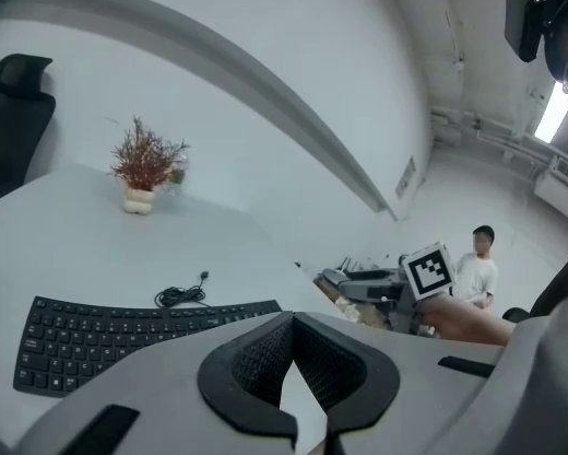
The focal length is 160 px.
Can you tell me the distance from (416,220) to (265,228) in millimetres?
2601

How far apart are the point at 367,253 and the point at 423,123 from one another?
2117 mm

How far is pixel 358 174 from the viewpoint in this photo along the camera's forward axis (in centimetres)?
143.3

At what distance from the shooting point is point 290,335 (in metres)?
0.09

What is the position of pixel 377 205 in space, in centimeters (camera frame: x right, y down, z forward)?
(123.0, -30.2, 198.9)

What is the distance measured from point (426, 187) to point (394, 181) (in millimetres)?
1258

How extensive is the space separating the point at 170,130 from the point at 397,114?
5.898 ft

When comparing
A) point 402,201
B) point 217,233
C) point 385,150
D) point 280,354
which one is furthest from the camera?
point 402,201

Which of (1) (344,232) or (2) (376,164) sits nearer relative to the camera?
(2) (376,164)

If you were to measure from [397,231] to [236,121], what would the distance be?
288.7cm

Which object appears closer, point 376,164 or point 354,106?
point 354,106

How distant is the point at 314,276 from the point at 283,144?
151.7 cm

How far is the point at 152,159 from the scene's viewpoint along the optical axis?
0.38m

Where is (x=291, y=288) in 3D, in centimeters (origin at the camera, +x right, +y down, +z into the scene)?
(2.1, 18.6, 48.5)

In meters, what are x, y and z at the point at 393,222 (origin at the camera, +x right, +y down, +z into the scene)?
(1.891, -0.094, 2.523)

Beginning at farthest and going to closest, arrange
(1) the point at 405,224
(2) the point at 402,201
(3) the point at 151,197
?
(1) the point at 405,224
(2) the point at 402,201
(3) the point at 151,197

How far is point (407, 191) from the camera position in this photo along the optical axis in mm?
2120

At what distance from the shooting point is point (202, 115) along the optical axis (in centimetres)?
66.5

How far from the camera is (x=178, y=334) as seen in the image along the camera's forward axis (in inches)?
7.40

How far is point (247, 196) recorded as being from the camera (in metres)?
1.00

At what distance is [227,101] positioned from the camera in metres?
0.69

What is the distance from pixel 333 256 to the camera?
196.3 cm

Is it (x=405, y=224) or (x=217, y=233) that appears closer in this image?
(x=217, y=233)
